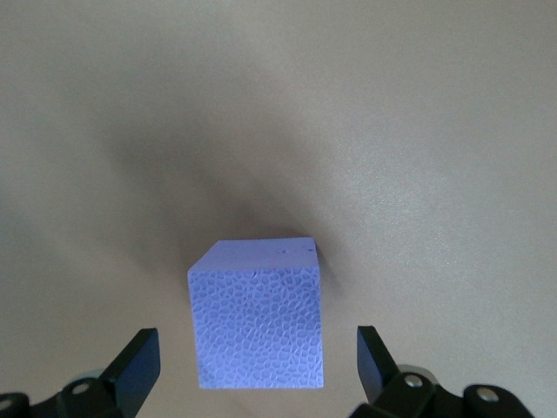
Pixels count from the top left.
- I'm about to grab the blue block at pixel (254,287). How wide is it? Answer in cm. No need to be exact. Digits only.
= 6
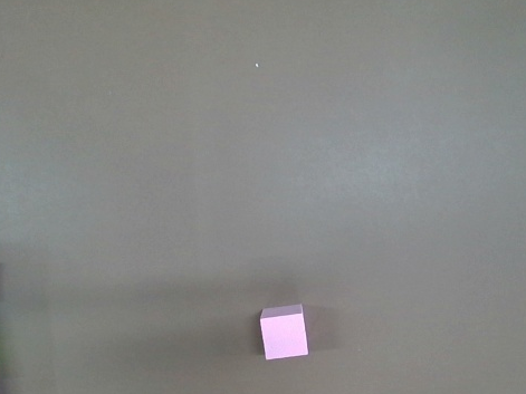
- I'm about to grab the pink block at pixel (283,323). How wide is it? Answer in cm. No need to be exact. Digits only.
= 6
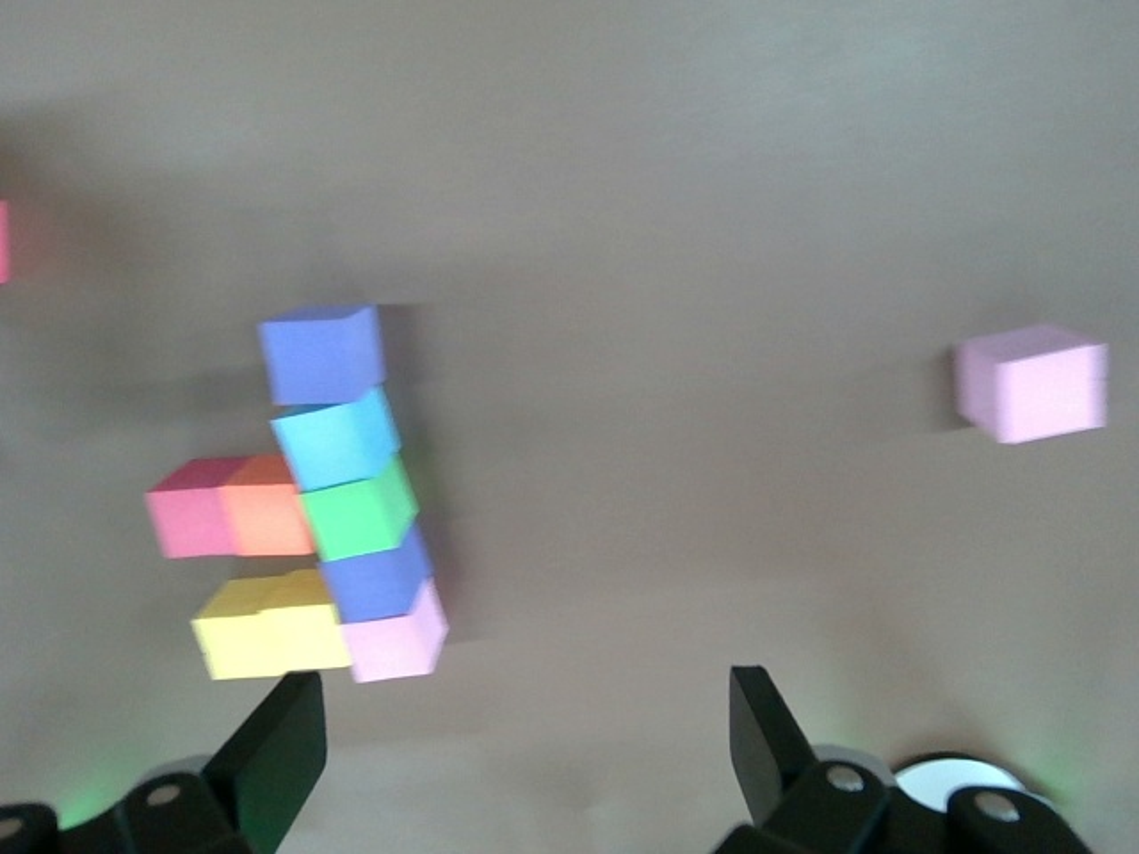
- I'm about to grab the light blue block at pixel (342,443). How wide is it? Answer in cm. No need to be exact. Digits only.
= 6
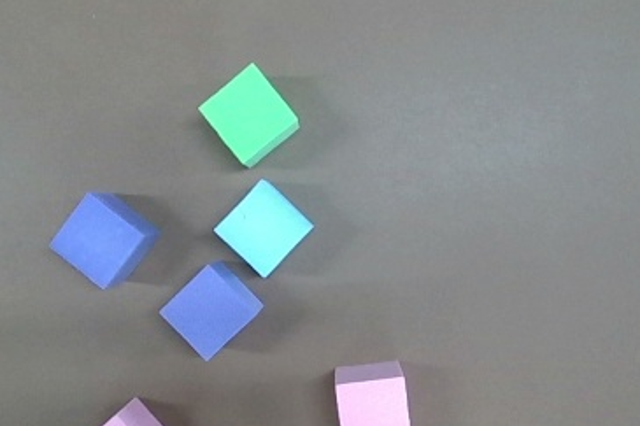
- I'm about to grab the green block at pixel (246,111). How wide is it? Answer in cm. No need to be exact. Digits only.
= 6
